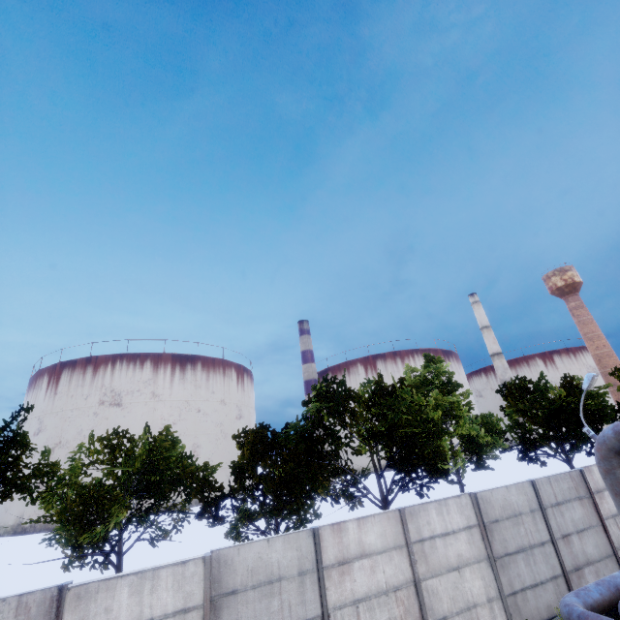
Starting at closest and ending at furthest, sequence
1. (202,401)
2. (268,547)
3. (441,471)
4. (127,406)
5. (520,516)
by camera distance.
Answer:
(268,547)
(520,516)
(441,471)
(127,406)
(202,401)

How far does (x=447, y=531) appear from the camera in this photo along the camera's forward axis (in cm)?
992

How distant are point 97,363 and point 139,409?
13700 millimetres

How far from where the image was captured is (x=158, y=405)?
210 feet

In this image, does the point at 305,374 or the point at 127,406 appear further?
the point at 305,374

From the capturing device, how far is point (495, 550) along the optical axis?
10.1 m

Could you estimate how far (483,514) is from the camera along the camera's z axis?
10445mm

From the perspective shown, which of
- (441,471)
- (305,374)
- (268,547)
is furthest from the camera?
(305,374)

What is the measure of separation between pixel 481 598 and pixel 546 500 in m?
4.50

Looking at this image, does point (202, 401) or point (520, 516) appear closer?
point (520, 516)

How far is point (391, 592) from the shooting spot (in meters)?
8.66

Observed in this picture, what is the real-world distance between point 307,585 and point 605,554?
1160cm

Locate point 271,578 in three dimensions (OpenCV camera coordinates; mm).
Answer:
(-978, 6870, 7922)

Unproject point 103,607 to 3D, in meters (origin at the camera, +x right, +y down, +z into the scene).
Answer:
(-4.40, 6.34, 6.60)

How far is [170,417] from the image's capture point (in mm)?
64188

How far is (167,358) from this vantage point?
6875 cm

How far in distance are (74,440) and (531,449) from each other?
236ft

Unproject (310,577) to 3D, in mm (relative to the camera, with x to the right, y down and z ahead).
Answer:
(13, 7081, 8195)

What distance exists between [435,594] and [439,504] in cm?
230

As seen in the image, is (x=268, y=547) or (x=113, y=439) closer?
(x=268, y=547)

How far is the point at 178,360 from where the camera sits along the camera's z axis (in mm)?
70000

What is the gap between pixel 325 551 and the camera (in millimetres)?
8570

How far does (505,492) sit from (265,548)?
8.63 meters
